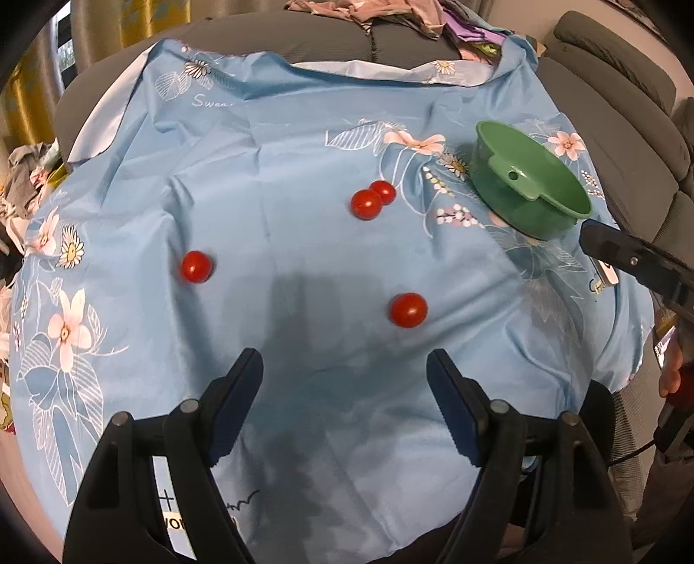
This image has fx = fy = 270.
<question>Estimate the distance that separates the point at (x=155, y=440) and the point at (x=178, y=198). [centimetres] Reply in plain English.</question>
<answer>The vector from the point at (x=155, y=440) to the point at (x=178, y=198) has a length of 25.1 cm.</answer>
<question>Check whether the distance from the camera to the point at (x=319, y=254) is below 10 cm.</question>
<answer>no</answer>
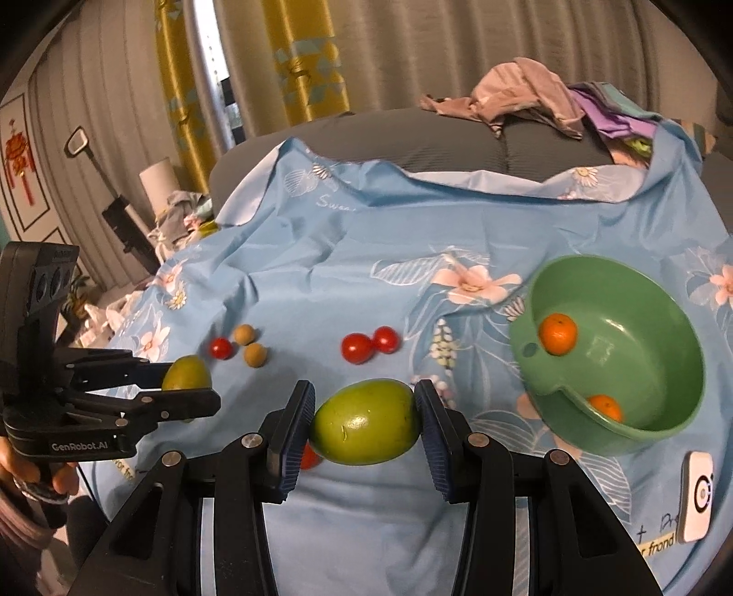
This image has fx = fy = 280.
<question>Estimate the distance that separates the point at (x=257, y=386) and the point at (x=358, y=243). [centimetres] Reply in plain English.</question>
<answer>The vector from the point at (x=257, y=386) to the point at (x=358, y=243) has a length of 27.4 cm.</answer>
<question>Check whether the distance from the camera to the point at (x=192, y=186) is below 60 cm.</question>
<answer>no</answer>
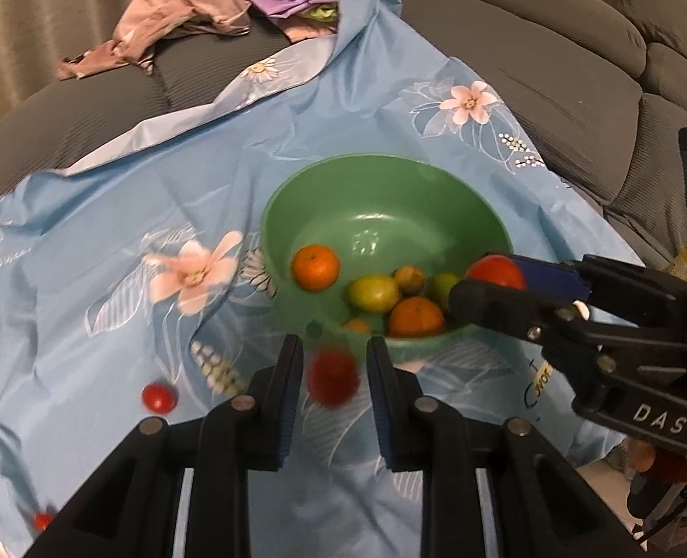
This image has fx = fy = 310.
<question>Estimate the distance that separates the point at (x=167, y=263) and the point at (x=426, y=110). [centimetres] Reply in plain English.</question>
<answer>The vector from the point at (x=167, y=263) to the point at (x=426, y=110) has a length of 51.4 cm.</answer>
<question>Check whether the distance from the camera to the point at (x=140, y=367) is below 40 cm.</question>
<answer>yes</answer>
